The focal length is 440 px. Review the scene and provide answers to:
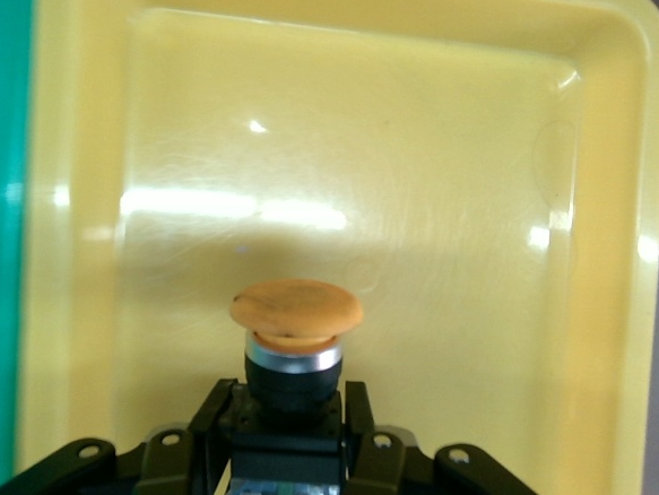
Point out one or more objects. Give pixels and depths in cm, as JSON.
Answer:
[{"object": "yellow-capped button", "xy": [295, 321], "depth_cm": 12.6}, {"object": "yellow tray", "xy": [433, 145], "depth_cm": 21.2}]

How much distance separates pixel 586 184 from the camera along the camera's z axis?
22.1cm

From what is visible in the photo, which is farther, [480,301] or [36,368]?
[480,301]

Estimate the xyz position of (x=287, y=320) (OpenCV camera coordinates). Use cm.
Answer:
(-1.2, 2.1, 12.6)

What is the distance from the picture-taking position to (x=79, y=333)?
16.8 cm

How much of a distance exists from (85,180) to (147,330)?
2.67 inches

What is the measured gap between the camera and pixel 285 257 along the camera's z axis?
200 mm

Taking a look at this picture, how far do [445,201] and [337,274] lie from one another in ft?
0.21

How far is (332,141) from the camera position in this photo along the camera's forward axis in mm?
203

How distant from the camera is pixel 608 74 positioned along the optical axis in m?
0.21

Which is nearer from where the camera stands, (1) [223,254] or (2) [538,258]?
(1) [223,254]

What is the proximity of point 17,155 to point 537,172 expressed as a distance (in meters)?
0.24

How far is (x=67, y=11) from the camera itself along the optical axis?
0.16 metres

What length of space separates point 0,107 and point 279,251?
0.428 feet

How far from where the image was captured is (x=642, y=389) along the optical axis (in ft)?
0.68

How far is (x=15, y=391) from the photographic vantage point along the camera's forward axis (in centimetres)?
18.0

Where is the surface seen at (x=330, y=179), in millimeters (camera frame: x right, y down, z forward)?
(0, -32, 203)
